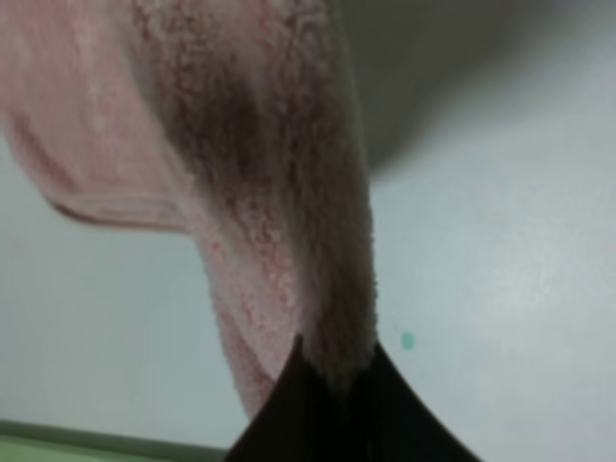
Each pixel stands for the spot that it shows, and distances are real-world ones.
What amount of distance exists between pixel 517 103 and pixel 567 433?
13.5 cm

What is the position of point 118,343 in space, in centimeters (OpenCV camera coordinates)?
(-11.0, 6.7, 34.6)

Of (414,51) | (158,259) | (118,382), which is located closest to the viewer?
(414,51)

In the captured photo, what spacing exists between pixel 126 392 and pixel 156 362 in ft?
0.148

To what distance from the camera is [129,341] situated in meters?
0.340

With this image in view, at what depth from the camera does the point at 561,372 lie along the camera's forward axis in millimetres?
224

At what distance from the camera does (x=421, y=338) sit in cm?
24.6

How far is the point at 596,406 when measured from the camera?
0.224m

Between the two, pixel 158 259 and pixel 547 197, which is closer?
pixel 547 197

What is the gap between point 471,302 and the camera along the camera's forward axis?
8.99 inches

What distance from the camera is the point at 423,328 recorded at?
24.4 centimetres

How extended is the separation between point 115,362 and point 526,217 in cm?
25.8

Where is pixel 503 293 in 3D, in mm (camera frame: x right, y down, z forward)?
(74, 24, 220)

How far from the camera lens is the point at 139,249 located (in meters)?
0.303

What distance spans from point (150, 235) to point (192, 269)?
0.028 m

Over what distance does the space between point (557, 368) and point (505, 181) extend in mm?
77

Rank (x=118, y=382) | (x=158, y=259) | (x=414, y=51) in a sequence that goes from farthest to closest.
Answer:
(x=118, y=382) → (x=158, y=259) → (x=414, y=51)

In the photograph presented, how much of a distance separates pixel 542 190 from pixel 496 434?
0.113 m

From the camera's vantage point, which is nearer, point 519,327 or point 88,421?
point 519,327

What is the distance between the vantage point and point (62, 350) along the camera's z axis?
1.240ft

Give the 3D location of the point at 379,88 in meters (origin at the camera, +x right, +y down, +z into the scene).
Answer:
(0.026, -0.050, 0.208)

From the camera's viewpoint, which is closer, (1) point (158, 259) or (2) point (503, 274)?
(2) point (503, 274)

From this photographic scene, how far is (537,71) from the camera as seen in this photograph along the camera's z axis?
0.183 m
